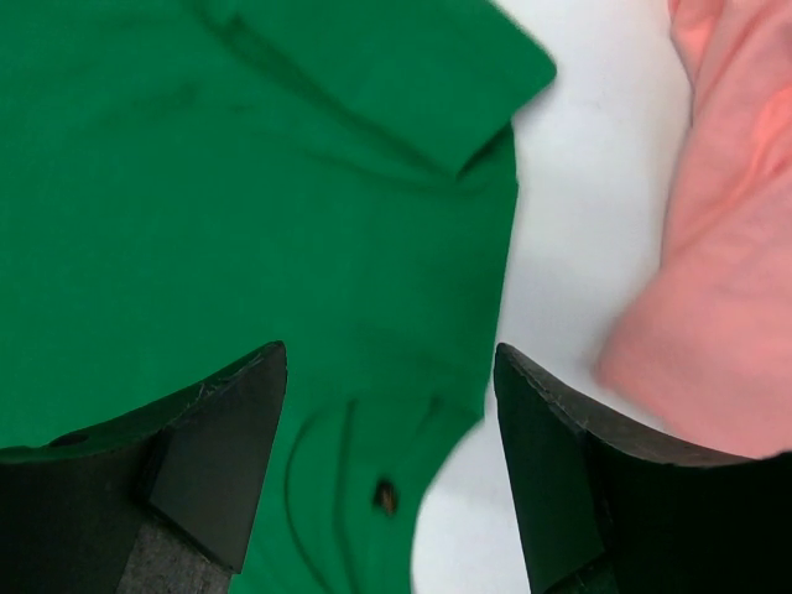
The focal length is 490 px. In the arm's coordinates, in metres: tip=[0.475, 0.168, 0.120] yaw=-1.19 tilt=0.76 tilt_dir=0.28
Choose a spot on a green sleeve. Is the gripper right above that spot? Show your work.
Green sleeve: at (420, 87)
Spot straight below the gripper: (379, 306)
Error right in the picture ≈ 0.021 m
Error up in the picture ≈ 0.107 m
Picture right, in the arm's axes = (cos(yaw), sin(yaw)) = (cos(-1.19), sin(-1.19)) = (0.372, -0.928)
Picture up, in the arm's axes = (-sin(yaw), cos(yaw)) = (0.928, 0.372)
Move = error right × picture right + error up × picture up = 0.021 × (0.372, -0.928) + 0.107 × (0.928, 0.372) = (0.107, 0.020) m
Target = tip + move = (0.475, 0.168) + (0.107, 0.020) = (0.582, 0.188) m
Distance to move = √(0.107² + 0.020²) = 0.109 m
Lined up (within 0.02 m)? 0.109 ≥ 0.02, so no
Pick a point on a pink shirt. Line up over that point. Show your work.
Pink shirt: at (718, 248)
Spot straight below the gripper: (379, 306)
Error right in the picture ≈ 0.174 m
Error up in the picture ≈ 0.029 m
Picture right, in the arm's axes = (cos(yaw), sin(yaw)) = (cos(-1.19), sin(-1.19)) = (0.372, -0.928)
Picture up, in the arm's axes = (-sin(yaw), cos(yaw)) = (0.928, 0.372)
Move = error right × picture right + error up × picture up = 0.174 × (0.372, -0.928) + 0.029 × (0.928, 0.372) = (0.092, -0.151) m
Target = tip + move = (0.475, 0.168) + (0.092, -0.151) = (0.567, 0.017) m
Distance to move = √(0.092² + (-0.151)²) = 0.177 m
Lined up before the move (within 0.02 m)? 0.177 ≥ 0.02, so no
